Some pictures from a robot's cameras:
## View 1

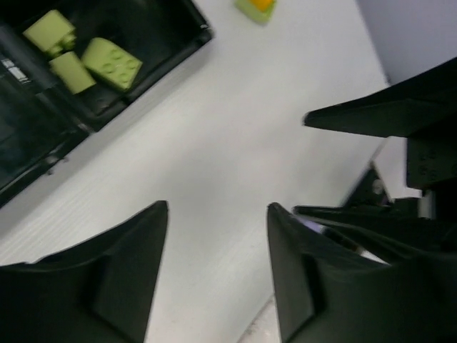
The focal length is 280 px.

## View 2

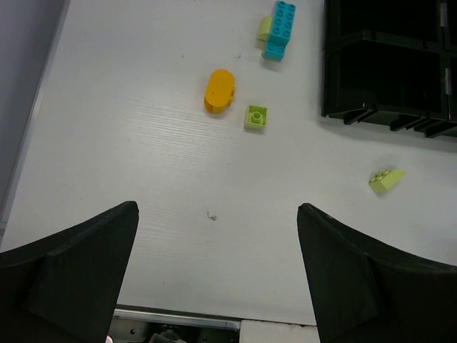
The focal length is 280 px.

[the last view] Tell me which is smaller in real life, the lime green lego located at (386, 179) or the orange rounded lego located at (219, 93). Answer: the lime green lego
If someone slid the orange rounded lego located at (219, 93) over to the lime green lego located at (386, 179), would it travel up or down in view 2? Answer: down
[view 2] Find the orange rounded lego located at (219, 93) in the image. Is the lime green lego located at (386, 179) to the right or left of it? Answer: right
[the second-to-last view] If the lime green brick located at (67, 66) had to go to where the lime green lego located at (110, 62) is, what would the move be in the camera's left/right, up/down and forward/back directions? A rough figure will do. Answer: right: 1 in, up: 1 in and forward: 1 in
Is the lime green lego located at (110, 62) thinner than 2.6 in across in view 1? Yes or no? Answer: yes
